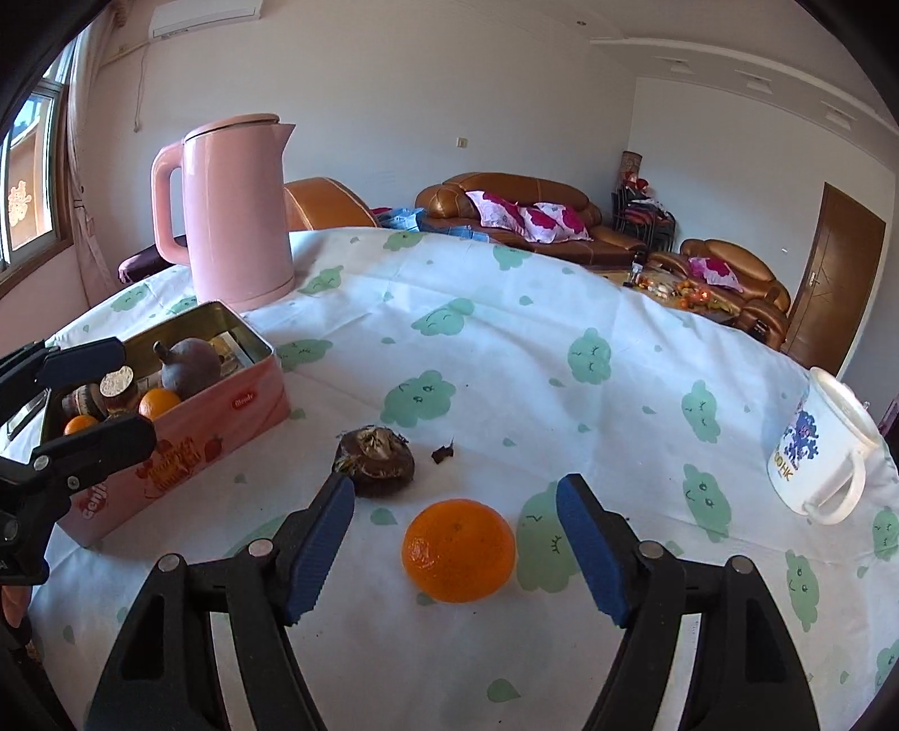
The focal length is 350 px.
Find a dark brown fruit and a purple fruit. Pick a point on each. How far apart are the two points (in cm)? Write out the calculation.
Dark brown fruit: pixel (376, 461), depth ~ 16.8 cm
Purple fruit: pixel (188, 365), depth ~ 18.8 cm
Gap across the image ~ 15.5 cm
Depth gap = 18.8 - 16.8 = 2.0 cm
Straight-line distance = sqrt(gap across the image**2 + depth gap**2) = sqrt(15.5**2 + 2.0**2) = 15.6 cm
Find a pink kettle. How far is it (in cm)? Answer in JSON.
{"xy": [235, 213], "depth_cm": 28.2}
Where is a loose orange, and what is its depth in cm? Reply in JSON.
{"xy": [458, 551], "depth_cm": 12.6}
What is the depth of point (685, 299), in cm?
152.4
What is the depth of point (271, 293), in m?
0.36
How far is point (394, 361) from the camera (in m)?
0.28
